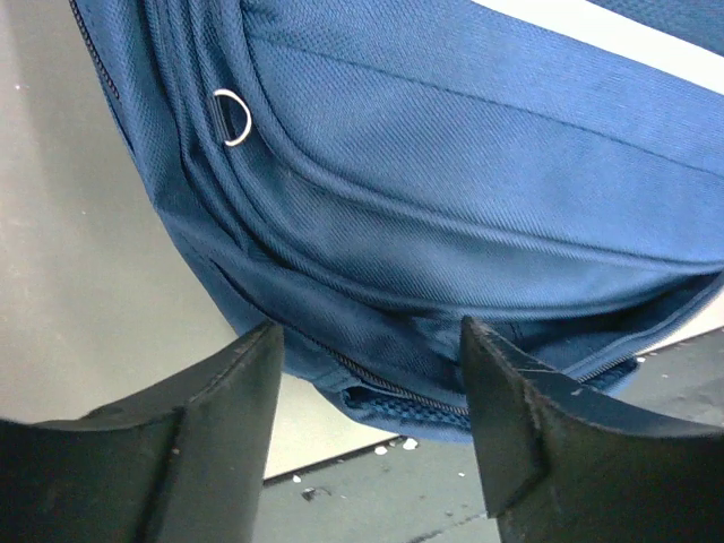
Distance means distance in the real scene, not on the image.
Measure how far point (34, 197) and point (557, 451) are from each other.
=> 17.2 cm.
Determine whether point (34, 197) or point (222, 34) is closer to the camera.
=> Point (222, 34).
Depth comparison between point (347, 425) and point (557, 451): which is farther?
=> Point (347, 425).
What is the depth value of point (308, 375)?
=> 16.6 cm.
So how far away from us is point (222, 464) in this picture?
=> 8.5 cm.
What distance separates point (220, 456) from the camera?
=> 8.3 cm.
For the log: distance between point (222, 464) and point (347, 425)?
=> 13.6 cm.
